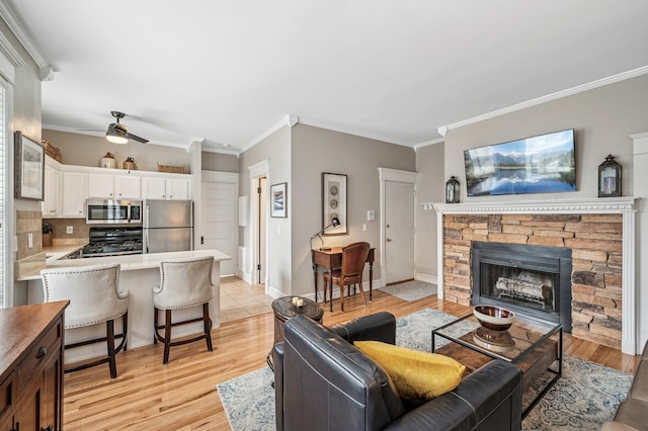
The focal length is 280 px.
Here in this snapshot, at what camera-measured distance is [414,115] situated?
391 centimetres

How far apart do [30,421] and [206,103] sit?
10.5 ft

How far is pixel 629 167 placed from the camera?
2727mm

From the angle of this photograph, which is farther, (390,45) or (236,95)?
(236,95)

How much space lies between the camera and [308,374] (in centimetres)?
122

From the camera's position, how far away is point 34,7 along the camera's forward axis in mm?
1862

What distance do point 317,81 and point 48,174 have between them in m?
3.80

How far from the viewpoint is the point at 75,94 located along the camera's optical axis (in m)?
3.19

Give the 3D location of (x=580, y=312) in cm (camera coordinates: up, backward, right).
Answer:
(-104, -299, 275)

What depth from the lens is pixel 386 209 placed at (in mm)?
4977

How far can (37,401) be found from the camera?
1.18m

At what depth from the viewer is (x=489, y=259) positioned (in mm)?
3770

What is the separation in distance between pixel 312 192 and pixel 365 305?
181 cm

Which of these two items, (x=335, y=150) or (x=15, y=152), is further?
(x=335, y=150)

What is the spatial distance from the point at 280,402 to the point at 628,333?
10.9 ft

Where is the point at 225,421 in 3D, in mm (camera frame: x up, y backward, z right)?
(-1352, -1828, -648)

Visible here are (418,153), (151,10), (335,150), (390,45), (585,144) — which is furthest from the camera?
(418,153)

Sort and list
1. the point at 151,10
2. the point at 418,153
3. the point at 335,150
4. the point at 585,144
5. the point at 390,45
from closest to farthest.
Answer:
1. the point at 151,10
2. the point at 390,45
3. the point at 585,144
4. the point at 335,150
5. the point at 418,153

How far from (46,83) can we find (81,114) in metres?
0.90

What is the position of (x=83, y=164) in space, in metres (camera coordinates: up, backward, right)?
(0.84, -4.56, -3.94)

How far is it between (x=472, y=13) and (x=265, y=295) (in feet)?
13.7

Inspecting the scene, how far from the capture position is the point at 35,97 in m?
2.43

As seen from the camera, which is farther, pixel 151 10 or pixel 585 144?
pixel 585 144
